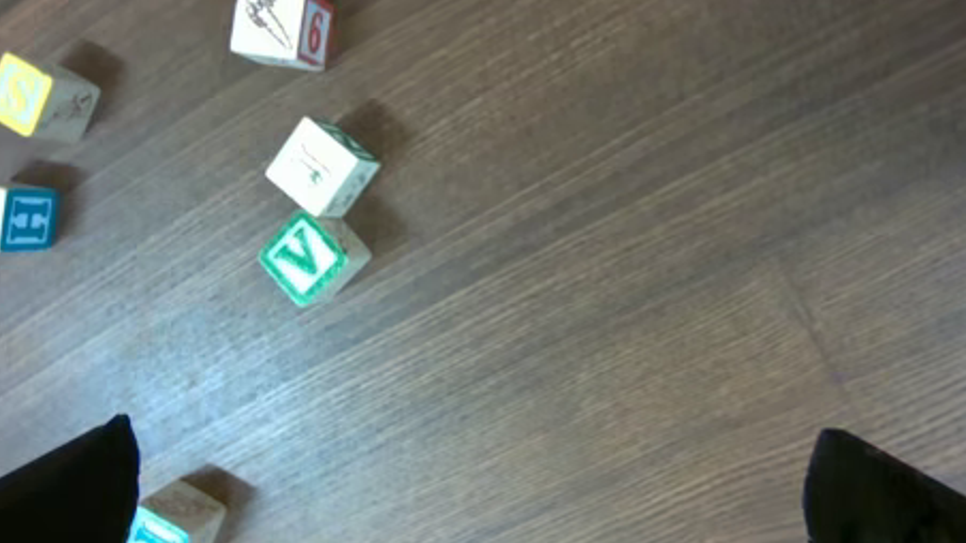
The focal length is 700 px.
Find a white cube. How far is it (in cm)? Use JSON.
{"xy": [281, 20], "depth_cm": 28.1}
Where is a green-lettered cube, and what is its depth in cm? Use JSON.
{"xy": [315, 253], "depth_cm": 27.9}
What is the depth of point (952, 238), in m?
0.26
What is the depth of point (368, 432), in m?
0.31
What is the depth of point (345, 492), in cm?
31.0
